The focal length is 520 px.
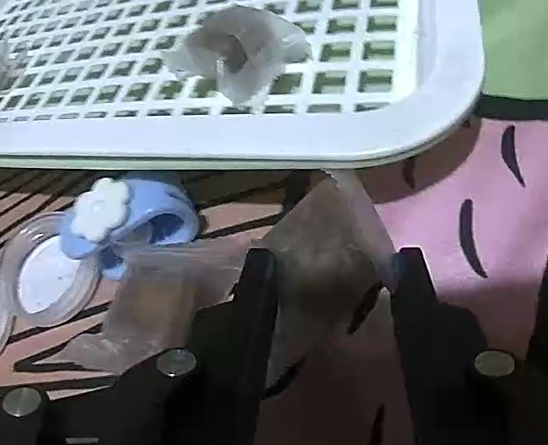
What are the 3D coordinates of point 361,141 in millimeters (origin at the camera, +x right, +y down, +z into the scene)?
(21, -19, 123)

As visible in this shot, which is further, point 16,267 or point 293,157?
point 16,267

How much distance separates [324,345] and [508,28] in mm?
138

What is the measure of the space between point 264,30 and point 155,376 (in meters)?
0.124

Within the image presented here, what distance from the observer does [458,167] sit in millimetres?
151

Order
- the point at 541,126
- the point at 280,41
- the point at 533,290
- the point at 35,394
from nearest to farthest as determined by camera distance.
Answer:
the point at 35,394, the point at 533,290, the point at 541,126, the point at 280,41

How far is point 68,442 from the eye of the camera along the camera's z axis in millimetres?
72

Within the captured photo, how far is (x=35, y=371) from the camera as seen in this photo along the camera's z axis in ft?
0.510

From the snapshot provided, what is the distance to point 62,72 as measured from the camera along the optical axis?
0.745ft

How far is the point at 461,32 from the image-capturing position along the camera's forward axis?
134 mm

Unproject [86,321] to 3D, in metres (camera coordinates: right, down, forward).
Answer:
(-0.061, 0.034, 0.161)

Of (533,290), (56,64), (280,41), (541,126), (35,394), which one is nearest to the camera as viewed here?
(35,394)

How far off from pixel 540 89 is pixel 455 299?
82 mm

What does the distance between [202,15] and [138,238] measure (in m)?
0.117

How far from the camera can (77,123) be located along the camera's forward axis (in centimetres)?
15.7

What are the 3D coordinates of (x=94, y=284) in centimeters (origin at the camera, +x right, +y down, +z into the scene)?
(-5.9, 2.2, 16.6)

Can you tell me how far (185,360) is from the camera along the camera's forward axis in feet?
0.280

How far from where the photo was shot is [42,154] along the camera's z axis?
156 millimetres

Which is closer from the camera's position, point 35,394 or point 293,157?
point 35,394

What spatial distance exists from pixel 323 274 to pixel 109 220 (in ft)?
0.215

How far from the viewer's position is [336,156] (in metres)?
0.124

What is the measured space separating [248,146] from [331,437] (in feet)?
0.250

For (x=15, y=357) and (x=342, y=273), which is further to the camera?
(x=15, y=357)
